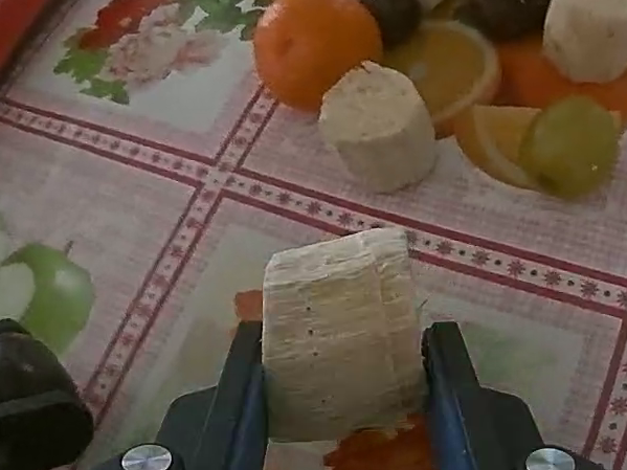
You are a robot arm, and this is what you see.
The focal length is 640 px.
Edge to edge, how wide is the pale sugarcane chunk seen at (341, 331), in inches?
It measures about 1.1 in.
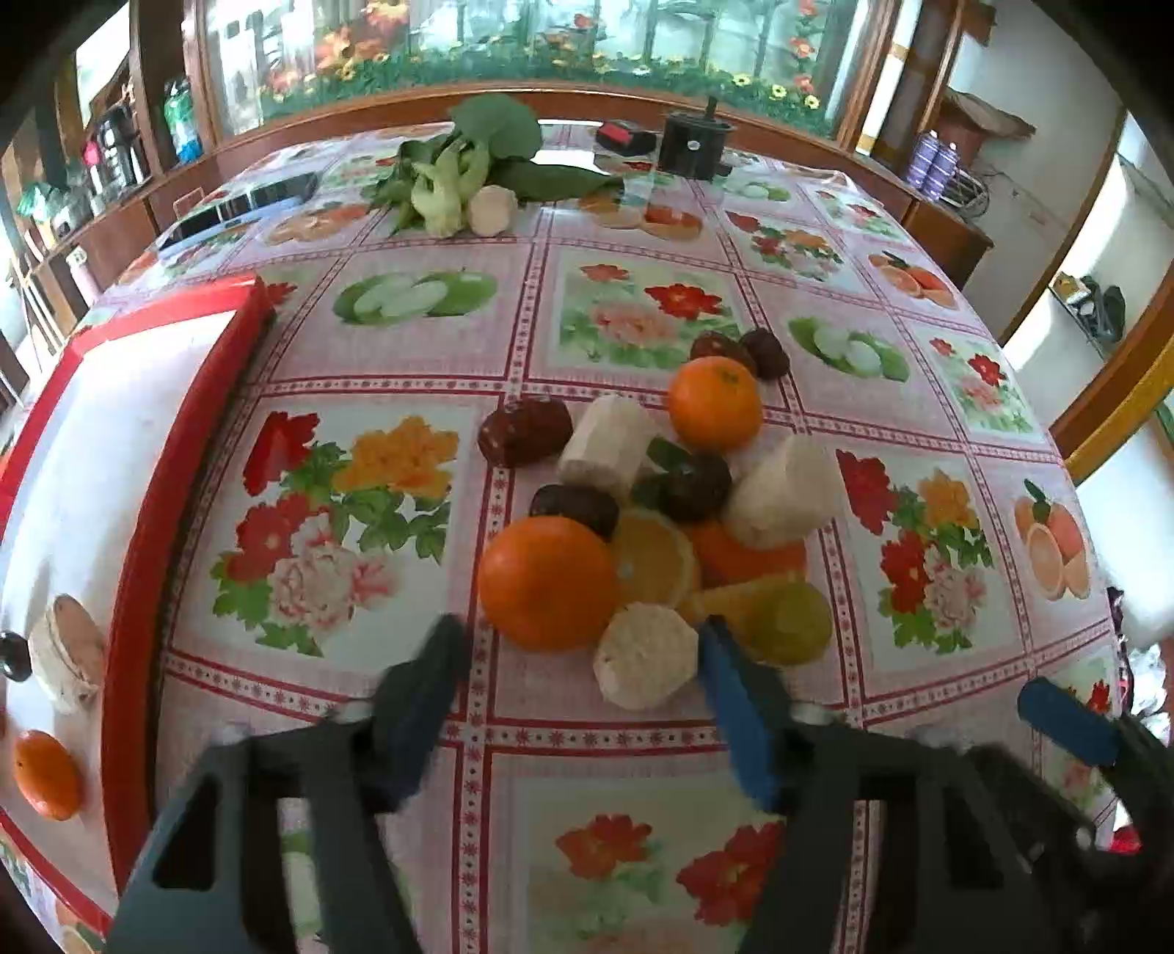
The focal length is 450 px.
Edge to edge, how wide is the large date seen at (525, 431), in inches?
It measures about 0.8 in.
